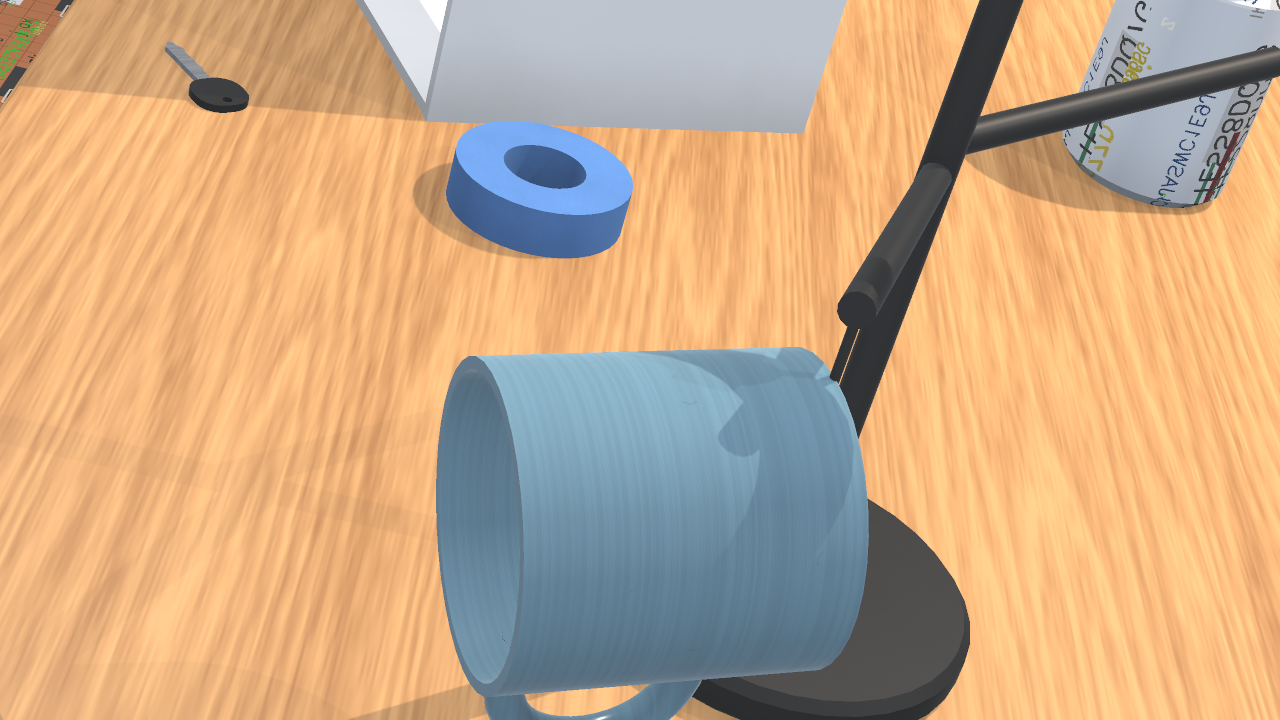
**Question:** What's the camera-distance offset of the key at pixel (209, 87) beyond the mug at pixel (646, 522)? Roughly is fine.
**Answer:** 38 cm

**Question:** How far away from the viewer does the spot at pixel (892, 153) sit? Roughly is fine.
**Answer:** 93 cm

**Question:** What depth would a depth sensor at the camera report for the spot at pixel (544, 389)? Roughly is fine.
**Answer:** 45 cm

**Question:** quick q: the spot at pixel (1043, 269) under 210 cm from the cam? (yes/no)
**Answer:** yes

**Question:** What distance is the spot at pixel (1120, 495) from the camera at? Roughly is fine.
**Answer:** 75 cm

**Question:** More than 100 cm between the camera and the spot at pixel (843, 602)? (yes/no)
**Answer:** no

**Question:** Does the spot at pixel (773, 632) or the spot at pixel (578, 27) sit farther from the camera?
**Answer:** the spot at pixel (578, 27)

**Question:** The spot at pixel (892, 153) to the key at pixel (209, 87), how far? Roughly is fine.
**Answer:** 30 cm

